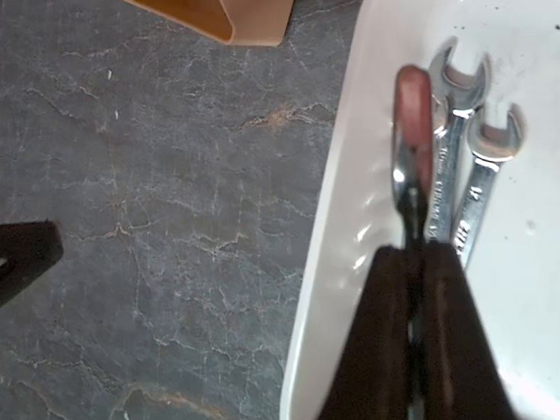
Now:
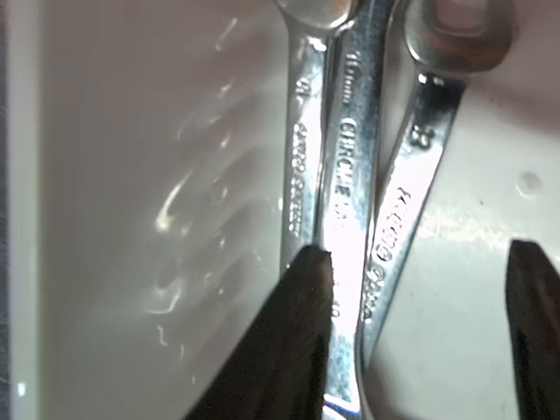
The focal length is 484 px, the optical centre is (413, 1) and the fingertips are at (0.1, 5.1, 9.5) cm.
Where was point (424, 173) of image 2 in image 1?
[476, 214]
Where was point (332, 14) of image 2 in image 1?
[436, 127]
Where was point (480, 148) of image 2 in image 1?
[505, 204]
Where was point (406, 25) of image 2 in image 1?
[469, 135]
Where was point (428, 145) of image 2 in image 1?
[478, 199]
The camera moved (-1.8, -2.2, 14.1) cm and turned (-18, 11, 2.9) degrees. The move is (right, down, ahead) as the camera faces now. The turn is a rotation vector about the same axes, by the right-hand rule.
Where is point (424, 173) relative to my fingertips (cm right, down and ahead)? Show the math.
In image 1: (476, 214)
Lens distortion: small, but non-square pixels can throw off triangulation
Estimated depth ≈ 12.9 cm
Right of the camera ≈ 0.3 cm
Down from the camera ≈ 4.3 cm
Offset = (right, down, depth) - fingertips = (0.3, 4.3, 12.9) - (0.1, 5.1, 9.5) = (0.2, -0.8, 3.4) cm
If I closed now, would that point be between the fingertips? no
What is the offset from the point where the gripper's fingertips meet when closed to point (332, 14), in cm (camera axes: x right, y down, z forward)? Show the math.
In image 1: (436, 127)
Lens distortion: small, but non-square pixels can throw off triangulation
Estimated depth ≈ 12.0 cm
Right of the camera = (x - centre x) * depth / focal length = (332 - 413) * 12.0 / 484 = -2.0 cm
Down from the camera = (y - centre y) * depth / focal length = (14 - 1) * 12.0 / 484 = 0.3 cm
Offset = (right, down, depth) - fingertips = (-2.0, 0.3, 12.0) - (0.1, 5.1, 9.5) = (-2.1, -4.8, 2.5) cm
If I closed now, would that point be between the fingertips? no
